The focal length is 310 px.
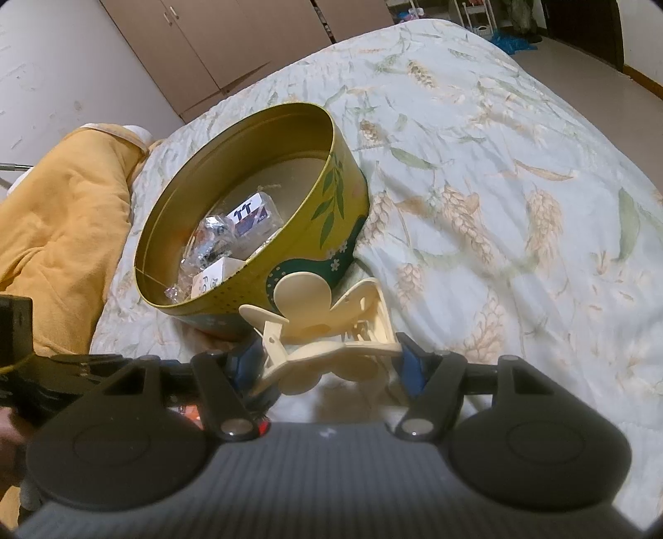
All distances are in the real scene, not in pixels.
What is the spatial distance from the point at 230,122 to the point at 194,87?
1.631 meters

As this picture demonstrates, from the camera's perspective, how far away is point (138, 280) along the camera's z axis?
29.4 cm

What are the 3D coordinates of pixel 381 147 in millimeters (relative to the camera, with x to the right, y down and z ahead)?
(60, -129, 324)

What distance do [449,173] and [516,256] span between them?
109mm

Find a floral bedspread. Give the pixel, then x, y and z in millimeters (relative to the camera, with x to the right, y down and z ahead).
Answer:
(497, 186), at (144, -66, 229)

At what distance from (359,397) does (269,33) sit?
205.1 centimetres

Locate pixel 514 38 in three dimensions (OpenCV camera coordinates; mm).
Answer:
(1434, -1732, 1559)

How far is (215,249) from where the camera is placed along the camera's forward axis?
0.303 metres

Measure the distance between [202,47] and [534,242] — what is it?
2187 mm

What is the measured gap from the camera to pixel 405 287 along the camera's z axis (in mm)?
220

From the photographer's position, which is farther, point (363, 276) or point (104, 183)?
point (104, 183)

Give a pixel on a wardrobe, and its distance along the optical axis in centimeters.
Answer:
(216, 45), 154.3 centimeters

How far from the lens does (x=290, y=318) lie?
5.43 inches

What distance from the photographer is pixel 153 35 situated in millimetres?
1411

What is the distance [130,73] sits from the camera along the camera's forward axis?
4.817ft

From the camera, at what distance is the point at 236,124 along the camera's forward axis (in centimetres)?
37.2

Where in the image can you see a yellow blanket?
(62, 216)

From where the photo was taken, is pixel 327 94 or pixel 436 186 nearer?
pixel 436 186

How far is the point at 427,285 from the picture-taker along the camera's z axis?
21.4 cm

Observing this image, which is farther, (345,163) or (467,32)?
(467,32)
